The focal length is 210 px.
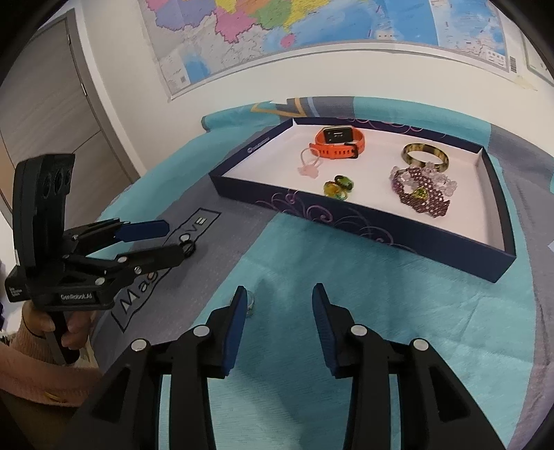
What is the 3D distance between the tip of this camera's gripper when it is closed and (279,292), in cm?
1.3

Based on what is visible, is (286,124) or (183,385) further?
(286,124)

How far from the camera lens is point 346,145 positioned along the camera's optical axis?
0.720 ft

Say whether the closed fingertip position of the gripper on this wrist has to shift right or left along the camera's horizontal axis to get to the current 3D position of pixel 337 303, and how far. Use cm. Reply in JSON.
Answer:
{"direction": "right", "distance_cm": 3.6}

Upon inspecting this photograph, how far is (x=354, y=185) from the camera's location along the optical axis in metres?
0.197

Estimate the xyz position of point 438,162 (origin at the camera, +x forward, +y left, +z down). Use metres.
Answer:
(0.192, -0.194, -0.094)

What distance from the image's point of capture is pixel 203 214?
23.2cm

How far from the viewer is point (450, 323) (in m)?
0.091

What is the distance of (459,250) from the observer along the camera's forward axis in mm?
100

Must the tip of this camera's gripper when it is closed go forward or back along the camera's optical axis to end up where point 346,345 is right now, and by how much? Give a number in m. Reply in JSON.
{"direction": "back", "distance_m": 0.058}

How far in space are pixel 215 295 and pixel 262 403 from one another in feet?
0.284

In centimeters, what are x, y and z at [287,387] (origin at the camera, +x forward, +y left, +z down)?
(9.7, -0.5, 8.2)

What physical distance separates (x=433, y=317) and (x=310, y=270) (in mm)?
92

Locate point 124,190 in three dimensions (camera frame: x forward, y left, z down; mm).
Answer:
(388, 356, -112)

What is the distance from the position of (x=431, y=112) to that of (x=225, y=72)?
0.463m

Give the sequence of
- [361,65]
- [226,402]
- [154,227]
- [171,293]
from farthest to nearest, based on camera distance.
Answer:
[361,65]
[154,227]
[171,293]
[226,402]

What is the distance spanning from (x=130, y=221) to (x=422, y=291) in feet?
1.235

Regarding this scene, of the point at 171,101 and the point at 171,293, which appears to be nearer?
the point at 171,293

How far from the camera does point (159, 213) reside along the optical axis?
0.865 ft

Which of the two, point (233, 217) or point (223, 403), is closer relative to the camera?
point (223, 403)

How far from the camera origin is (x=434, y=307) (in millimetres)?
101

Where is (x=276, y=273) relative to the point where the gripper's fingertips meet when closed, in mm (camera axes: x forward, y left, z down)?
(24, 3, -11)

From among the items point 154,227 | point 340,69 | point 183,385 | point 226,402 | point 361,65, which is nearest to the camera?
point 183,385

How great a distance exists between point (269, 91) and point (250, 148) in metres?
0.242

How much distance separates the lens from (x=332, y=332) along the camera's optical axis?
78mm

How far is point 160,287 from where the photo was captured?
0.171 m

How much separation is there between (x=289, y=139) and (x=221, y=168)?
129 mm
